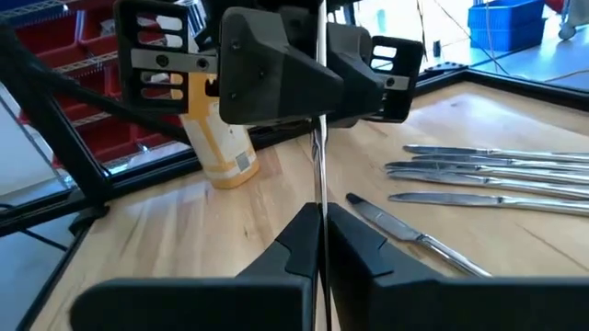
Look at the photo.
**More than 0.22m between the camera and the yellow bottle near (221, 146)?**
Yes.

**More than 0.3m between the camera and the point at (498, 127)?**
Yes.

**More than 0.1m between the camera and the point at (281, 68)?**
Yes.

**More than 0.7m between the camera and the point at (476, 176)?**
No.

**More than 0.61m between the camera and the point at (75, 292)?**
No.

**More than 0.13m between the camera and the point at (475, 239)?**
Yes.

